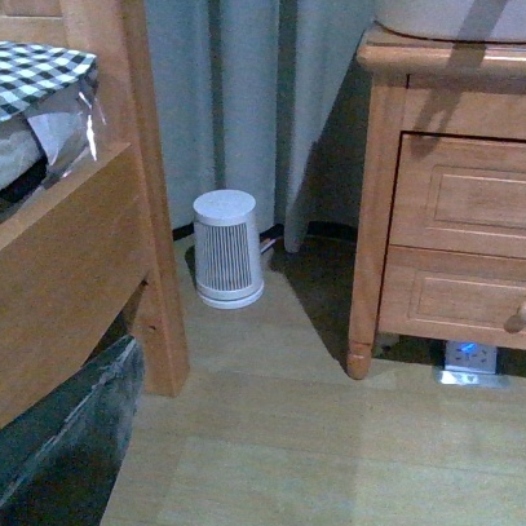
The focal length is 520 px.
- Tell me if the small white heater at x=226, y=248 is wider than 0.061 meters. Return a boolean.
- True
- how far away is the lit power strip at x=471, y=354 from the small white heater at x=226, y=248
- 0.436 meters.
- Is it the small white heater at x=226, y=248 or the lit power strip at x=471, y=354 that's farther from the camera?
- The small white heater.
- What's the overall length of the small white heater at x=226, y=248?
- 0.213 meters.
